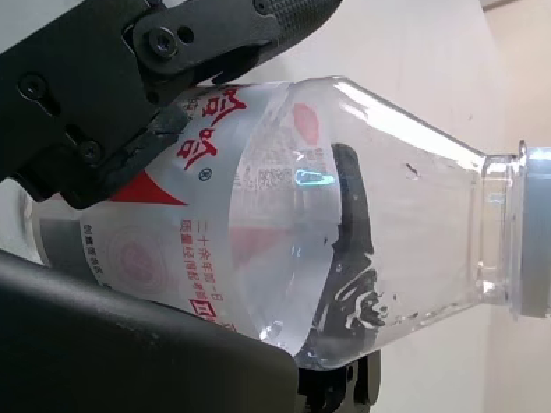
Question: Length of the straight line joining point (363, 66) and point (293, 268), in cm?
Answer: 41.9

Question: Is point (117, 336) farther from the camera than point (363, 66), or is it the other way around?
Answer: point (363, 66)

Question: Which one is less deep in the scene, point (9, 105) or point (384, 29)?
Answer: point (9, 105)

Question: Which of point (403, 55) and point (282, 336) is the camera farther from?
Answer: point (403, 55)

